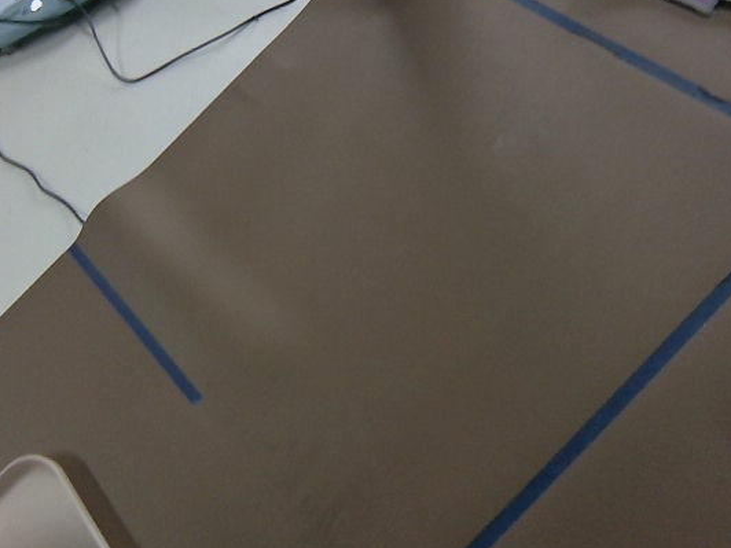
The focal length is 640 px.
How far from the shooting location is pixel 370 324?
44.5 cm

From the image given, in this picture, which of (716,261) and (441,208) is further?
(441,208)

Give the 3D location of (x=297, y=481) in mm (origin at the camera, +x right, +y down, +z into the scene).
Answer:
(-45, 138, 425)

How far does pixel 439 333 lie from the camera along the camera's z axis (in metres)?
0.429

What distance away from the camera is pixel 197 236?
1.669ft

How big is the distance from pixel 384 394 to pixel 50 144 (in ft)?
1.741

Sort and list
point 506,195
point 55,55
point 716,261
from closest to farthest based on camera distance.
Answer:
1. point 716,261
2. point 506,195
3. point 55,55

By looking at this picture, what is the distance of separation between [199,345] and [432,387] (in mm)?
179

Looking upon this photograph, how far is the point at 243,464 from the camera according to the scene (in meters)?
0.439

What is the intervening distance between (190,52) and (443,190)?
1.317 feet

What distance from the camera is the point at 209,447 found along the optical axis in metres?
0.450

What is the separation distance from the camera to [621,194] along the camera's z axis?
0.423 meters

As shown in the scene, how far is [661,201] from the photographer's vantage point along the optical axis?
41.4 centimetres

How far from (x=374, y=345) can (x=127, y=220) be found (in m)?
0.244

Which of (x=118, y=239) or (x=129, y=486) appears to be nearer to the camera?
(x=129, y=486)

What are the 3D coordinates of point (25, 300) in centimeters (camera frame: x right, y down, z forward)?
(-28.6, 2.2, 53.7)

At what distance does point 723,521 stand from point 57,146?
0.719 m

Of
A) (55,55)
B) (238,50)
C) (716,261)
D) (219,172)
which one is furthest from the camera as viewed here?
(55,55)

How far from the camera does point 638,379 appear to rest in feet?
1.264

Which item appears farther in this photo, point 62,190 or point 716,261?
point 62,190

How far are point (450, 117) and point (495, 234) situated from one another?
0.101 metres

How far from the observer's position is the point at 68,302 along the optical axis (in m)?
0.524

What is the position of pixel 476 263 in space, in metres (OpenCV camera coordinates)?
(0.076, -0.008, 0.437)
